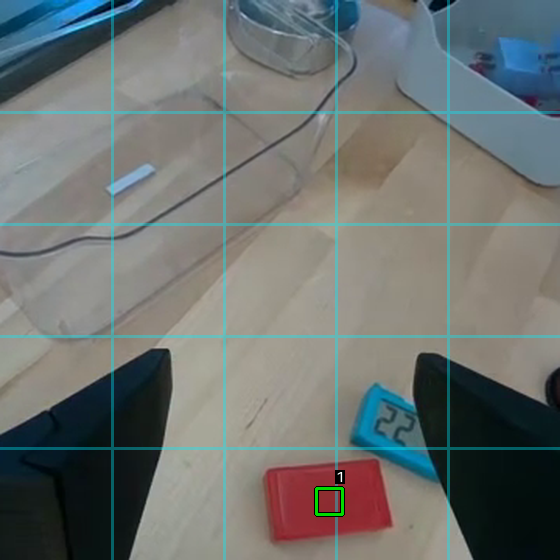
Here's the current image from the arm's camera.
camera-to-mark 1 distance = 25.8 cm
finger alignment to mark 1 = 3.3 cm right and 13.7 cm down
